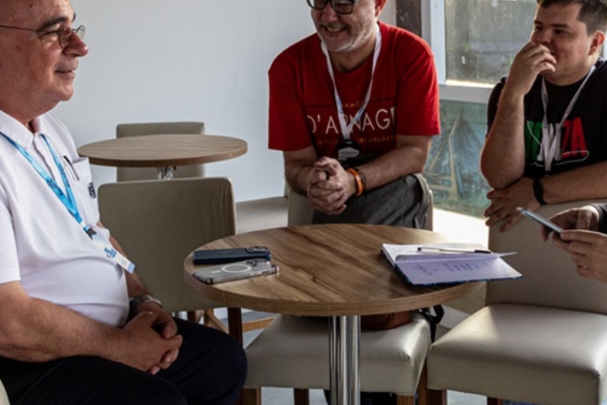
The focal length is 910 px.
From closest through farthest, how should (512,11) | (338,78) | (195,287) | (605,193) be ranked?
(195,287) → (605,193) → (338,78) → (512,11)

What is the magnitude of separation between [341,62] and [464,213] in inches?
79.4

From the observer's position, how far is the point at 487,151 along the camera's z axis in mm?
2713

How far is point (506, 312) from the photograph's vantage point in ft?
8.60

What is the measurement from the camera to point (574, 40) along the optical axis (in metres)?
2.59

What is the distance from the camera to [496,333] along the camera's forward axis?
2.42 meters

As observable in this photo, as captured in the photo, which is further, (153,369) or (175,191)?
(175,191)

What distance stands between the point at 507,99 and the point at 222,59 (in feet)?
8.12

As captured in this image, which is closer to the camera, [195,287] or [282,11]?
[195,287]

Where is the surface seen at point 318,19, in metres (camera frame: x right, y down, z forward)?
(0.05, -0.59, 2.90)

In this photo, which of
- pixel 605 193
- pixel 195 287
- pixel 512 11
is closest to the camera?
pixel 195 287

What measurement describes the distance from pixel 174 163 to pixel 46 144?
142 cm

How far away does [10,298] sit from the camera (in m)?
1.93

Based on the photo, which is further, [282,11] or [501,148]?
[282,11]

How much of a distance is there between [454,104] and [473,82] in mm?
167

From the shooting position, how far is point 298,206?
3020mm

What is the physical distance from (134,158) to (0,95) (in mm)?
1556

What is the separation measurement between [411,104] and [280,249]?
80 centimetres

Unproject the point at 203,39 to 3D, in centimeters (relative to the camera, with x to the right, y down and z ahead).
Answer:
(-52, -86, 478)

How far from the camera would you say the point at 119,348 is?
6.97 feet

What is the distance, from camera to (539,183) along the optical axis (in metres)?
2.62

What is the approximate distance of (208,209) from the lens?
320 cm

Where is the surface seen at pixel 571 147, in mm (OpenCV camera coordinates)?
(788, -162, 2632)
